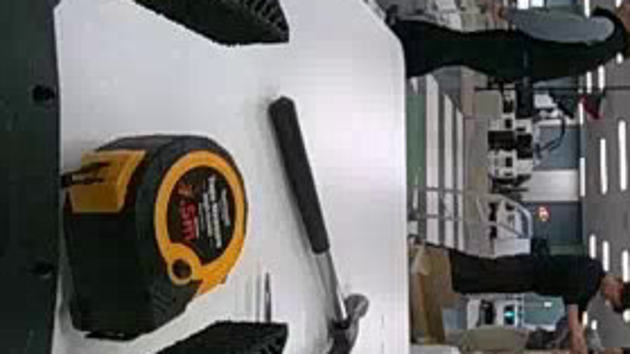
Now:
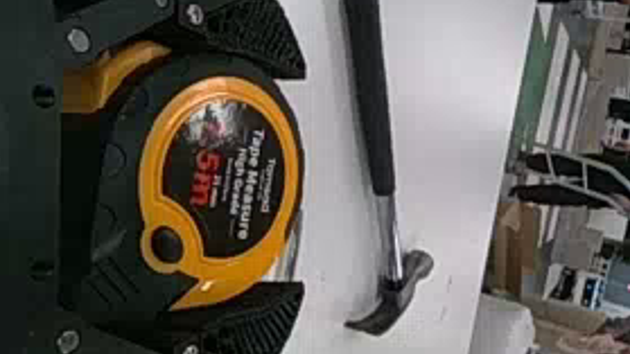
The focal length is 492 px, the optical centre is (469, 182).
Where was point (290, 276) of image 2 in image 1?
[268, 318]
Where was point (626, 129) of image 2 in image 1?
[509, 158]
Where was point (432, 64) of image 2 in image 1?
[336, 142]
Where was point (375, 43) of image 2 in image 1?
[299, 139]
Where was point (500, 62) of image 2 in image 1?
[386, 127]
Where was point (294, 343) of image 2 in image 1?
out of view
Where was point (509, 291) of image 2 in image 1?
[433, 337]
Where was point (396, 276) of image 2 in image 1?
[341, 317]
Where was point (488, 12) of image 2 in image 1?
[370, 91]
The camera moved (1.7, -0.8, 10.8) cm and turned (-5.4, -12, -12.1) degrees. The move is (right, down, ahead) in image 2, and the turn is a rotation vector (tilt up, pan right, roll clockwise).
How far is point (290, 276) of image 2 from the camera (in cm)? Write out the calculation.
In image 1: (268, 318)
Lens distortion: small
Without the rotation = (268, 318) rotated by (5.4, 12, 12.1) degrees = (365, 232)
Shift in x = 365 - 290 = 75 px
Pixels from centre = 365 - 469 = -104 px
Depth = (focal length * move right - pixels from centre * move ahead) / shift = (492 * 1.7 - (-104) * 10.8) / 75 = (836.4 - (-1123.2)) / 75 = 1959.6 / 75 = 26.1 cm
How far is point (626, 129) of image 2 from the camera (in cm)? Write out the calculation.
In image 1: (509, 158)
Lens distortion: small
Without the rotation = (509, 158) rotated by (5.4, 12, 12.1) degrees = (626, 130)
Shift in y = 130 - 129 = 1 px, too small to triangulate
Depth by eye ≈ 900.5 cm
